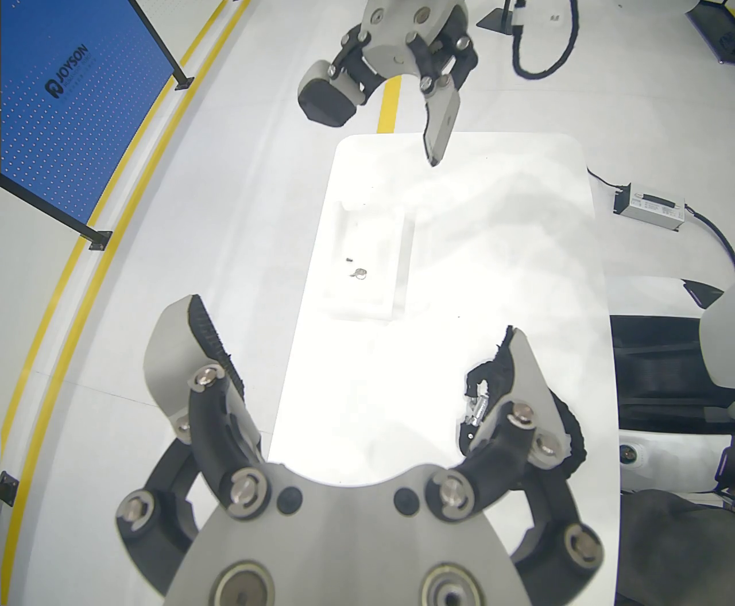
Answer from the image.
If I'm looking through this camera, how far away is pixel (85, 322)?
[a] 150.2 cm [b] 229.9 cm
[a] 150.2 cm
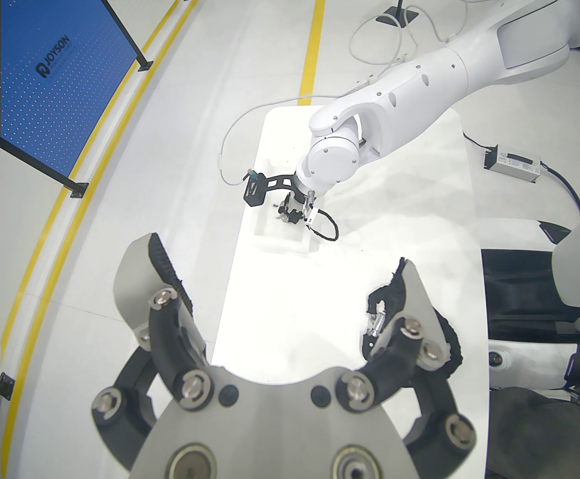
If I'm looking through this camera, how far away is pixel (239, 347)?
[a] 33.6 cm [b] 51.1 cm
[b] 51.1 cm
